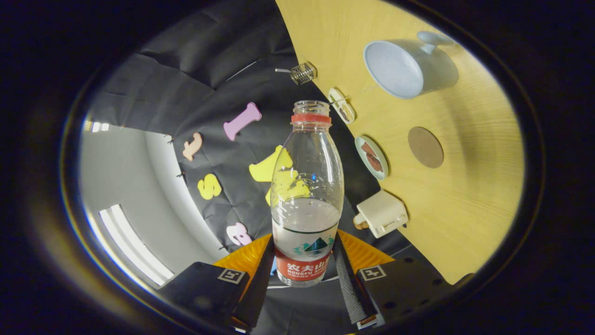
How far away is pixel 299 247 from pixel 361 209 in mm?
509

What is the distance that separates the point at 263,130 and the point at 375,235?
2.700 feet

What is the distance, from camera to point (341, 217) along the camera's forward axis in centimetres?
76.3

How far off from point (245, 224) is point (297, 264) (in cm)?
104.5

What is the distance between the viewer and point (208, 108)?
0.954 meters

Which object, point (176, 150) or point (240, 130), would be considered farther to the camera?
point (176, 150)

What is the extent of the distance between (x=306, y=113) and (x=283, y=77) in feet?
3.082

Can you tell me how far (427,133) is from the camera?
0.193 metres

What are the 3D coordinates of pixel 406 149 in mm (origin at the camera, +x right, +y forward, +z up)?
(253, 303, 67)

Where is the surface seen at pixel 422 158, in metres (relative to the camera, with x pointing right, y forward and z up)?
(0.254, 0.245, 0.036)

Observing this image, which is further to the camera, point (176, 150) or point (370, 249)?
point (176, 150)

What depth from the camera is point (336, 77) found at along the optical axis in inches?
15.98

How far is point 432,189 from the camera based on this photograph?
25.4 cm

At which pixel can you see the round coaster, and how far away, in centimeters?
(425, 147), 21.7 centimeters

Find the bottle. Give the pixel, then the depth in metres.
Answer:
(307,195), 0.096 metres

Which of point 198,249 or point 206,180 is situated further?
point 198,249

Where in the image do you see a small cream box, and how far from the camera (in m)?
[382,213], 0.447 m

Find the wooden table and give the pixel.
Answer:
[469, 218]

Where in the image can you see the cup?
(399, 67)

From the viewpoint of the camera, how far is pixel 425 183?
0.910 ft

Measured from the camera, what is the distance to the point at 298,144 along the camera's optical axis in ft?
0.319

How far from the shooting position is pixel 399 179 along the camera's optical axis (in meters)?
0.423
